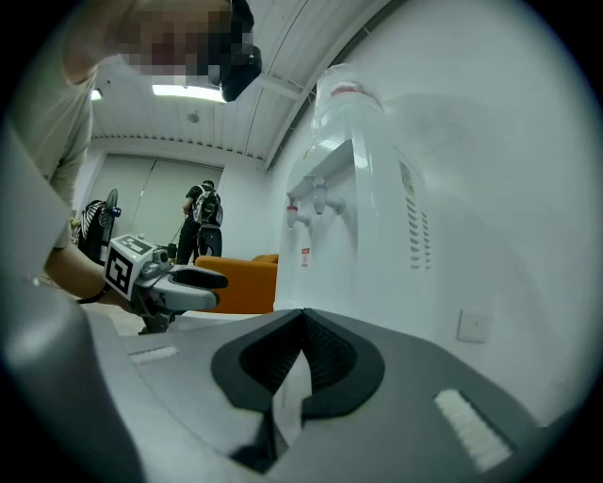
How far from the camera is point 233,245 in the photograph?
7.870 feet

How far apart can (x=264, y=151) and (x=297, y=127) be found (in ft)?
3.64

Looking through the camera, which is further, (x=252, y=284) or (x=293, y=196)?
(x=252, y=284)

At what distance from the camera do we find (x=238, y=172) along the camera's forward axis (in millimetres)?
2686

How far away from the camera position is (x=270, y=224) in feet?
7.12

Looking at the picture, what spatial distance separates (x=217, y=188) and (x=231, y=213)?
747mm

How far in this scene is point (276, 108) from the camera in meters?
1.71

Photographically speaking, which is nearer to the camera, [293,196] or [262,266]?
[293,196]

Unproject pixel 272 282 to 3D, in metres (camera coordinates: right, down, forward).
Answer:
(-0.151, 0.207, 0.653)

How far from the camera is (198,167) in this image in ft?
8.18

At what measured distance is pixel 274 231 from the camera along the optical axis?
1.94m

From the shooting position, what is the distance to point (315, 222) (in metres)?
0.29

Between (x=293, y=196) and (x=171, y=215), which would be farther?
(x=171, y=215)

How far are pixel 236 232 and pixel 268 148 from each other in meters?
1.79

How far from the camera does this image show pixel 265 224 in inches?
101.59

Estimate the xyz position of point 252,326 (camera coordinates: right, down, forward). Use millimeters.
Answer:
(-35, 60, 85)

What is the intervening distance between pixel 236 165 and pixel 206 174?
0.67 m
